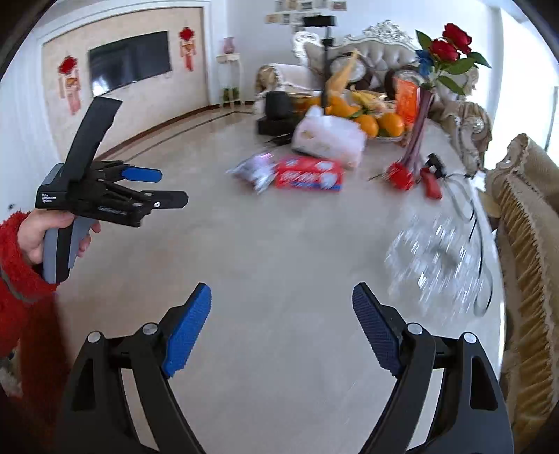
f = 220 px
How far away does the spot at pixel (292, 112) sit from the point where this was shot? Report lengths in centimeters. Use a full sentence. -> From where the picture was taken, the spot at pixel (292, 112) is about 53.5 cm away.
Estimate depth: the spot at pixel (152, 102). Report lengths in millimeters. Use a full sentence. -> The range from the camera to the spot at pixel (152, 102) is 2215 mm.
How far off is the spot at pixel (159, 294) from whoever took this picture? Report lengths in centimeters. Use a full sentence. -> The depth of the spot at pixel (159, 294) is 20.1 cm.
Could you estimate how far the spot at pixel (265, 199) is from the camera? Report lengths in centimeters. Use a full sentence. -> Looking through the camera, the spot at pixel (265, 199) is about 32.8 cm away.
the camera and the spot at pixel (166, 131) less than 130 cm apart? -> no
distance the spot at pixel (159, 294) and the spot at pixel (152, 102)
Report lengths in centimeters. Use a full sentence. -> The vector from the spot at pixel (159, 294) to the spot at pixel (152, 102) has a length of 321.9 cm.
